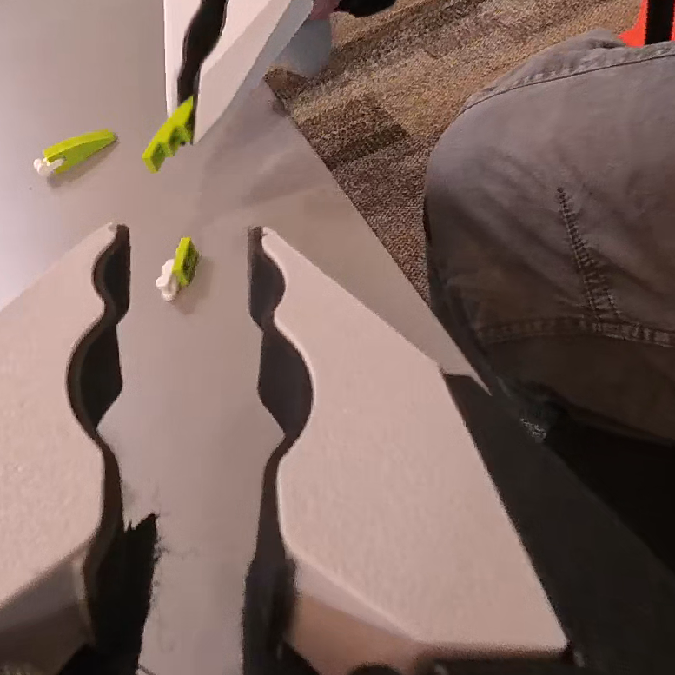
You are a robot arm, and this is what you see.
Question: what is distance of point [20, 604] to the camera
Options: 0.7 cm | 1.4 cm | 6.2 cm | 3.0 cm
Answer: 6.2 cm

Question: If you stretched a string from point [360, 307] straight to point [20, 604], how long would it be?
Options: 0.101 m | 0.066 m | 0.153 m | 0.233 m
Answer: 0.066 m

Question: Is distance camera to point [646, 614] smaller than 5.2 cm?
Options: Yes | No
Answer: No

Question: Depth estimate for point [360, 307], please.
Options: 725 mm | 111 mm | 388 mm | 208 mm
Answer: 111 mm

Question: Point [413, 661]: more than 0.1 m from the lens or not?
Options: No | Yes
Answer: No

